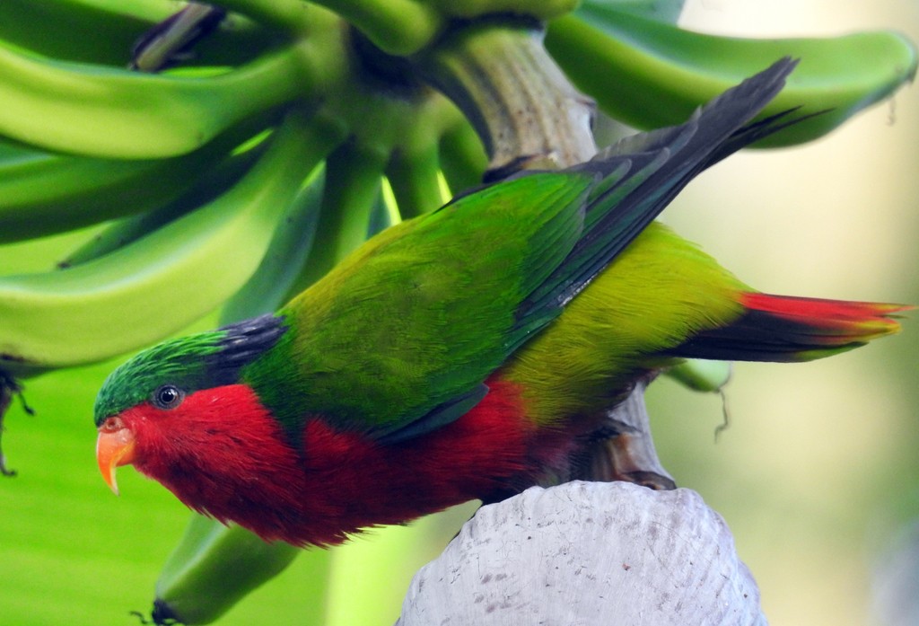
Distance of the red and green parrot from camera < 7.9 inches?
no
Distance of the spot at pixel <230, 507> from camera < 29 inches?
yes
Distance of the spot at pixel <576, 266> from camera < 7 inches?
no
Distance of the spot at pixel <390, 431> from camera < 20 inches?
yes
